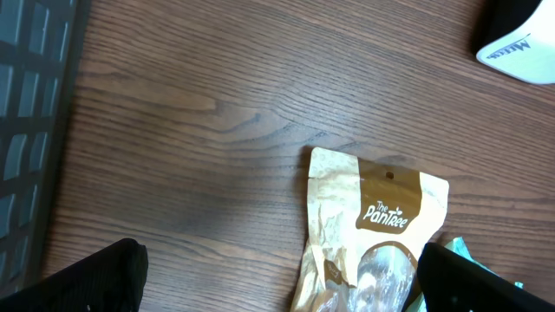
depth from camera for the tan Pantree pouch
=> 0.235 metres
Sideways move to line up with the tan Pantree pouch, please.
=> 0.084 metres to the right
